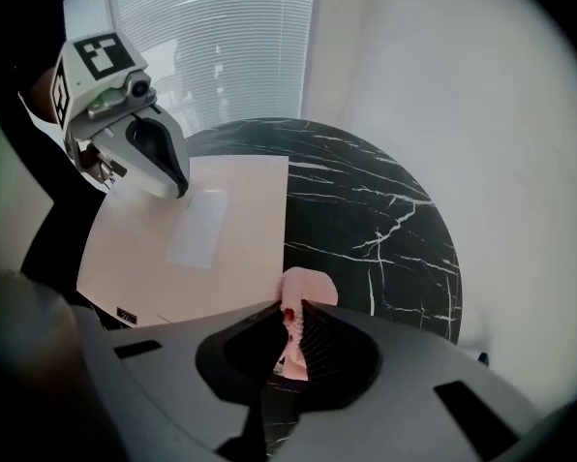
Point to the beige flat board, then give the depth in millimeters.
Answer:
(181, 264), 127 millimeters

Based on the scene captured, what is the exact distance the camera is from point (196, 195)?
16.6 centimetres

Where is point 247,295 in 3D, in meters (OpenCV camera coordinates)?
(-0.036, 0.056, 0.119)

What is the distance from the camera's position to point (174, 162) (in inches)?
4.73

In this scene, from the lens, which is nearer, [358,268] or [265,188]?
[265,188]

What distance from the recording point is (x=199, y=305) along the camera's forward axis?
11.2 cm

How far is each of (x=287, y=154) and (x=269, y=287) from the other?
288mm

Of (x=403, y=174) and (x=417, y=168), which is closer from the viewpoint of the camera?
(x=403, y=174)

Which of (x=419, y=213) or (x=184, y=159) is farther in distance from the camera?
(x=419, y=213)

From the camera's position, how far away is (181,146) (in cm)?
13.0

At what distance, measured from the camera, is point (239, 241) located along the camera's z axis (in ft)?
0.461

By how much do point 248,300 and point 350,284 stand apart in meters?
0.138

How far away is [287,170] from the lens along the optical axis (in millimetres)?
190

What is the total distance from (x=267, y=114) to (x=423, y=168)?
3.355ft

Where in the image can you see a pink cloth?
(306,288)

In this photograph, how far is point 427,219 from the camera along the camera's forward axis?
0.797ft

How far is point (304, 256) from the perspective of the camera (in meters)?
0.201

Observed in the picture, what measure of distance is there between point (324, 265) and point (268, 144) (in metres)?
0.304

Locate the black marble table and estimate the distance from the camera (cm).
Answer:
(374, 206), 24.8 cm

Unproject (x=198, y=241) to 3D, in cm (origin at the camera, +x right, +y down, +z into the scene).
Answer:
(-9.2, 1.1, 13.9)
